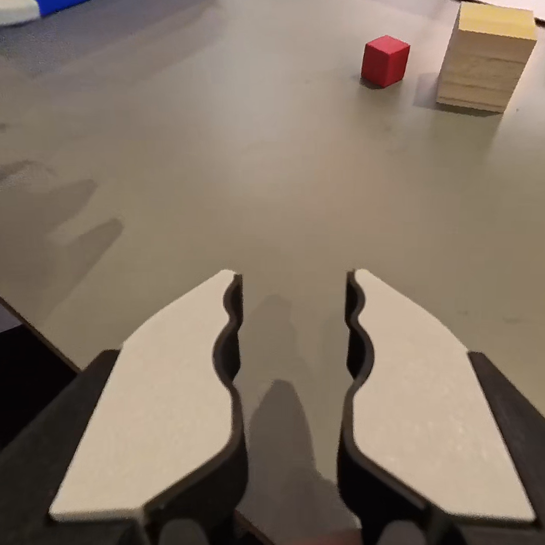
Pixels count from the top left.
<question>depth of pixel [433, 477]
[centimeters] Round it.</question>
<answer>Approx. 6 centimeters</answer>
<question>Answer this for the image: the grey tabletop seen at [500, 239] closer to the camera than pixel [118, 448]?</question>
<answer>No</answer>
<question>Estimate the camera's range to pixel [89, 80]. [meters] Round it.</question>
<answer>Approx. 0.35 meters</answer>
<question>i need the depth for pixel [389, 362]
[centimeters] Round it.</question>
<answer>Approx. 9 centimeters</answer>
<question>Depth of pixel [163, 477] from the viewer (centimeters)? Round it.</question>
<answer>Approx. 6 centimeters</answer>
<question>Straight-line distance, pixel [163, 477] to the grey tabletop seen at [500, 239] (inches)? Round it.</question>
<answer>Approx. 9 inches</answer>
